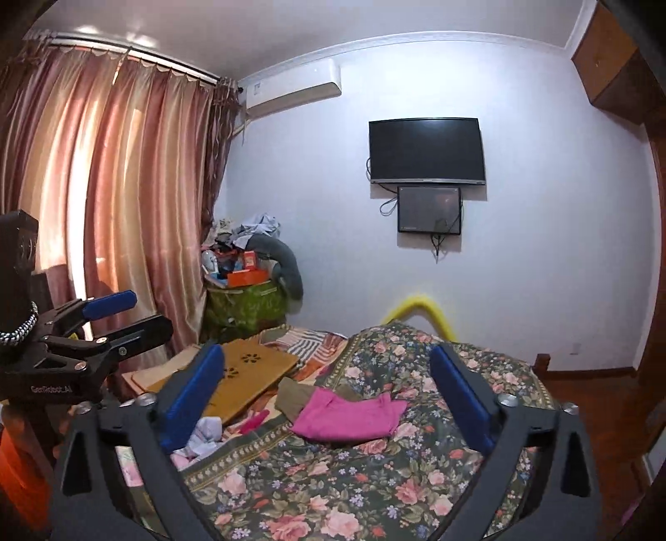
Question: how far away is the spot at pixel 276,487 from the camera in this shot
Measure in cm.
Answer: ~36.9 cm

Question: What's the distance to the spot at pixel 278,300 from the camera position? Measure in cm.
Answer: ~189.0 cm

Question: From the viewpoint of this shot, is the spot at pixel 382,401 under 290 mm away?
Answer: Nope

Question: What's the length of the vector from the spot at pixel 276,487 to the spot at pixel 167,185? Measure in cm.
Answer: ~190.3 cm

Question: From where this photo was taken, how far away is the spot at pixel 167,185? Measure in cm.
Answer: ~153.4 cm

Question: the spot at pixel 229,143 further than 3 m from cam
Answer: Nope

